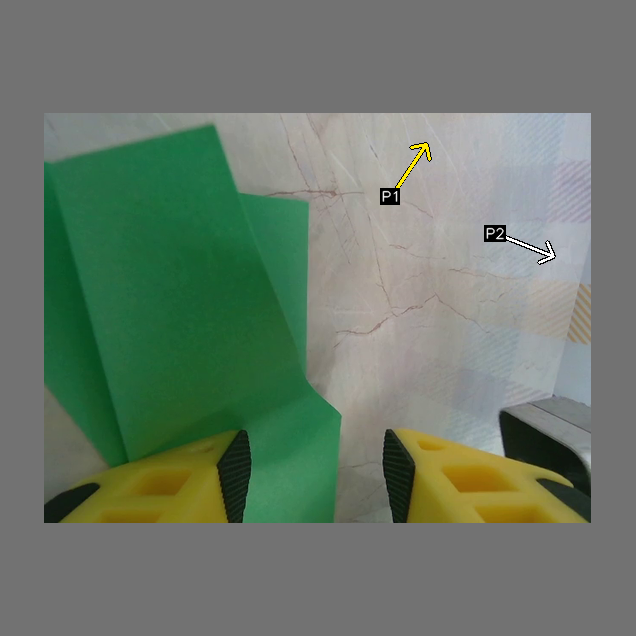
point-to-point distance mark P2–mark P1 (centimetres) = 25
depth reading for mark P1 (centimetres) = 13
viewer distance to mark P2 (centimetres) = 31
